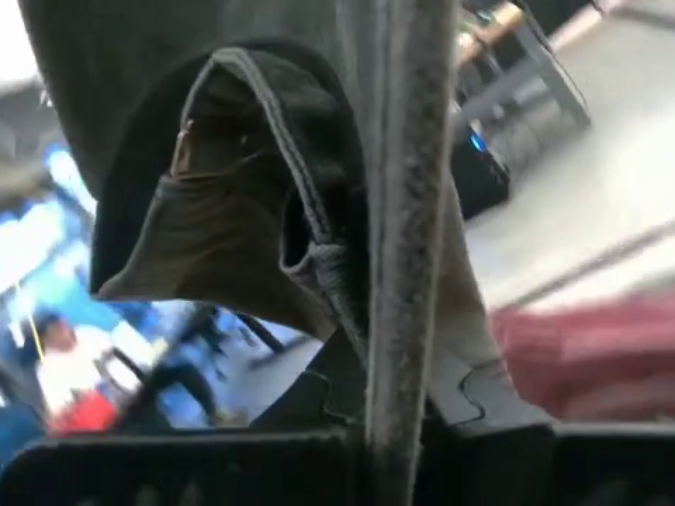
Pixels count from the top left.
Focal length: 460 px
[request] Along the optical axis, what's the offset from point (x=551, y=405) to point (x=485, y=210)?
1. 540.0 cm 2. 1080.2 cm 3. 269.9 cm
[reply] 3. 269.9 cm
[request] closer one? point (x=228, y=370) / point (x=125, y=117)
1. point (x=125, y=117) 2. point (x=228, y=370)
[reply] 1. point (x=125, y=117)
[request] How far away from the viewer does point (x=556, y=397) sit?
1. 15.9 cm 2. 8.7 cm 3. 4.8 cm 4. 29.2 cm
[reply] 4. 29.2 cm
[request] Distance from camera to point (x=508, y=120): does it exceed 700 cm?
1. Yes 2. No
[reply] 2. No
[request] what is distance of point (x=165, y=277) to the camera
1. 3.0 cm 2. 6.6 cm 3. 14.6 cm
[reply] 3. 14.6 cm
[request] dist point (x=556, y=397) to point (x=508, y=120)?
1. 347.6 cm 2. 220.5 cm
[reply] 1. 347.6 cm
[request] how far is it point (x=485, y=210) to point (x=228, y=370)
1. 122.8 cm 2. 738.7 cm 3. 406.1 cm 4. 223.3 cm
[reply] 4. 223.3 cm
